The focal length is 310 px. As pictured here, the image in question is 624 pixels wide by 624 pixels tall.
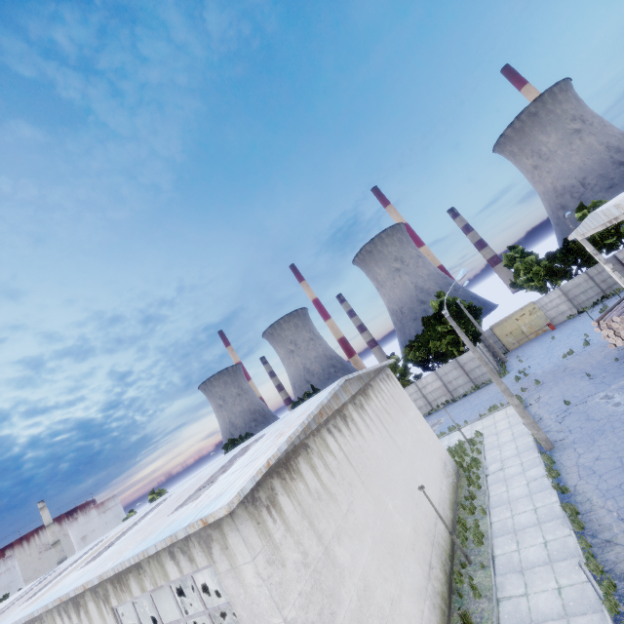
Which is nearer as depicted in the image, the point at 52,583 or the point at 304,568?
the point at 304,568

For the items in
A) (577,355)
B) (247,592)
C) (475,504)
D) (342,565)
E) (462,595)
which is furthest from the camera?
(577,355)

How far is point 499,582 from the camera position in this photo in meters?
11.1

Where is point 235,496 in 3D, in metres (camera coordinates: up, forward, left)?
(-4.29, 7.24, 1.78)

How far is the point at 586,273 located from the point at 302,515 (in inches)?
1707

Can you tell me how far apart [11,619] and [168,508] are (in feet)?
31.5

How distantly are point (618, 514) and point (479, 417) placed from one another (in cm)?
1598

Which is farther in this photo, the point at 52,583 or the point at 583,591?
the point at 52,583

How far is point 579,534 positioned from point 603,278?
36.7 m

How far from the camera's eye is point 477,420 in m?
25.9

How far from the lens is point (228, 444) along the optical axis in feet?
181

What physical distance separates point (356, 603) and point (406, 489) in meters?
6.19

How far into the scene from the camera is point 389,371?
21656 millimetres

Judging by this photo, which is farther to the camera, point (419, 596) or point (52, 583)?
point (52, 583)

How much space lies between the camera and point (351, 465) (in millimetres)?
12172

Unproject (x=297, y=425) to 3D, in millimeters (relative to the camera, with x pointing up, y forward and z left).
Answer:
(-3814, 10477, 475)

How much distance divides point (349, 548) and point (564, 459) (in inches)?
485

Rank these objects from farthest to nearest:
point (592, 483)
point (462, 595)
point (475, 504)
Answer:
point (475, 504)
point (592, 483)
point (462, 595)

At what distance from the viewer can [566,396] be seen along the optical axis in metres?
20.6

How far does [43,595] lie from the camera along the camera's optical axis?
14625 millimetres

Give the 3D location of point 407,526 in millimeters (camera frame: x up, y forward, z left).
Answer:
(-8558, 12477, -3801)

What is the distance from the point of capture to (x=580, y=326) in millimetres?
32250

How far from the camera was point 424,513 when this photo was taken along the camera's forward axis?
14.0 m
